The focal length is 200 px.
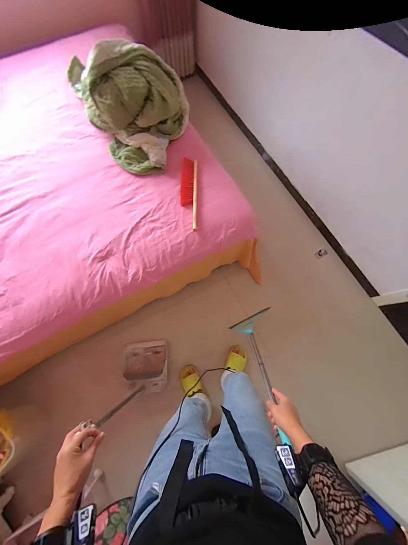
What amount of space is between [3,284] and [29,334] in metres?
0.258

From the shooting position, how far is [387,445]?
1.100 metres

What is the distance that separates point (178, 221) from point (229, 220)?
0.252 meters

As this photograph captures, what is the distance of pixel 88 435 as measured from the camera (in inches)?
18.83

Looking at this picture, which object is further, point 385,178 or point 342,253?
point 342,253

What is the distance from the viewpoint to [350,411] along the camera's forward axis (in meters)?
1.251

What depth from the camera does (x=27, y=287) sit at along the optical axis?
900 millimetres

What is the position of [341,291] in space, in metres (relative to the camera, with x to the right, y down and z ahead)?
(0.988, 0.139, 1.460)

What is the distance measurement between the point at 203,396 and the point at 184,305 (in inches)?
23.26

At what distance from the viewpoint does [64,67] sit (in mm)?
1355

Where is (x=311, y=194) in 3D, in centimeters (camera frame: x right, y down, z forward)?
(80.1, -57.8, 151.7)

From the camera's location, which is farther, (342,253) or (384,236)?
(342,253)

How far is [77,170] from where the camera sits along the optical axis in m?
1.115

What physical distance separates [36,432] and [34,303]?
38.15 inches

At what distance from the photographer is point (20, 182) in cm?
108.1

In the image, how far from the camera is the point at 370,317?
135.4 centimetres

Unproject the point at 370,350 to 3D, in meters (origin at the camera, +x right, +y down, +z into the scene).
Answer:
(1.064, 0.500, 1.306)

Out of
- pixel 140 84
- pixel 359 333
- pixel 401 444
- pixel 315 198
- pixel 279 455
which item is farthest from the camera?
pixel 315 198

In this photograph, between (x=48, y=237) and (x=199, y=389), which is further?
(x=199, y=389)

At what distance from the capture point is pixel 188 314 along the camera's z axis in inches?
58.88

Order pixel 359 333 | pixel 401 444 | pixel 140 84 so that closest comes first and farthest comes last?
pixel 140 84
pixel 401 444
pixel 359 333

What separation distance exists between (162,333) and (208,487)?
3.818ft

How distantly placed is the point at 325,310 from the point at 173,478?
4.867 feet
